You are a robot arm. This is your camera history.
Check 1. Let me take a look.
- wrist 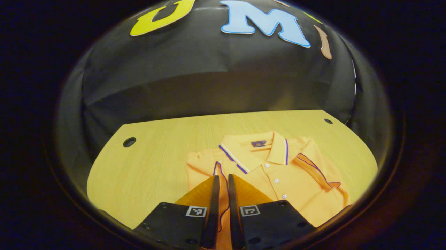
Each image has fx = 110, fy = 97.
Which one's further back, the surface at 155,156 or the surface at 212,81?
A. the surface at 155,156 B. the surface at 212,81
B
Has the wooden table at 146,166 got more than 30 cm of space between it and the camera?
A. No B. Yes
A
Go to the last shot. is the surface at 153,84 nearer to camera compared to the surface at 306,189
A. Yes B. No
B
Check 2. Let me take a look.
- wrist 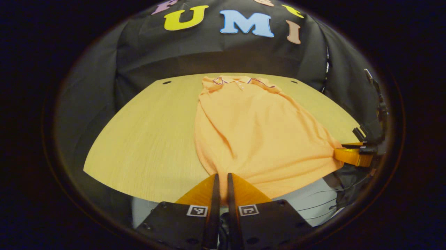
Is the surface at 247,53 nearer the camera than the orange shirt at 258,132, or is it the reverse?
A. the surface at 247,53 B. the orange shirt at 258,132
B
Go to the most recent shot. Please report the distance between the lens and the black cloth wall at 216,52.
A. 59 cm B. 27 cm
A
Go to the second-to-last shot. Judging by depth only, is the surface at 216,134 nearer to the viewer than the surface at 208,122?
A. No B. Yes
B
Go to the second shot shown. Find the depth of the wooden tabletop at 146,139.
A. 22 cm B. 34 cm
A
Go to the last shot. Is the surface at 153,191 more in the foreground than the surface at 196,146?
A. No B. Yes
B
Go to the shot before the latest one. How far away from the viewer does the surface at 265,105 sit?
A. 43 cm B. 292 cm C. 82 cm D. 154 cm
A
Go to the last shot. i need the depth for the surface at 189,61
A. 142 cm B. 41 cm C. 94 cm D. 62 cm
D
